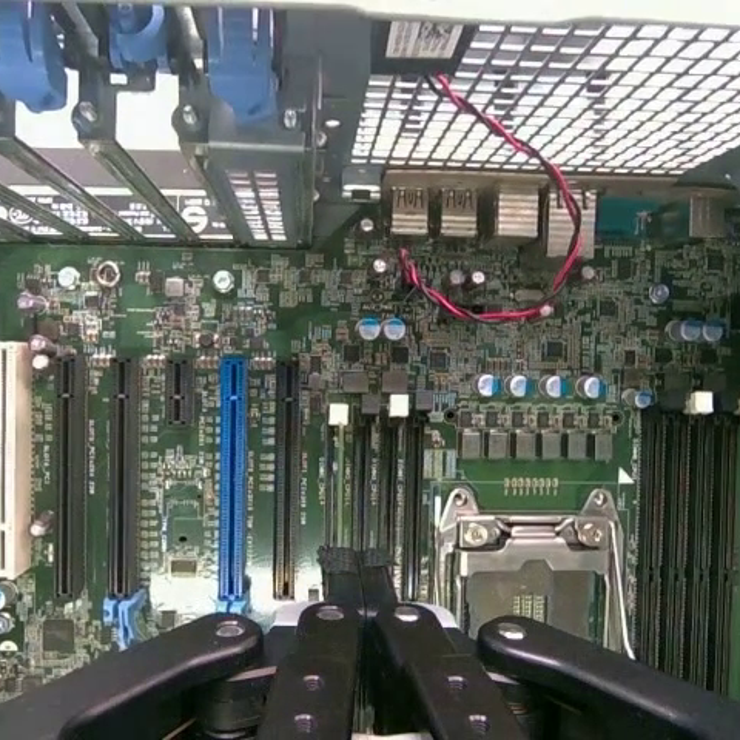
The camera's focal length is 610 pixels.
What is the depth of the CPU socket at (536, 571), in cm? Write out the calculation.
Physical size ≈ 7.4 cm
Opposite edges: (437, 569), (625, 573)
Size in pixels = √((625 − 437)² + (573 − 569)²) = 188 px
Depth = focal length × physical size ÷ size in pixels = 610 × 7.4 ÷ 188 = 24.0 cm
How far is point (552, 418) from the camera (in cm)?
23.8
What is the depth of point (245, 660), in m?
0.095
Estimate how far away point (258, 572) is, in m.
0.235
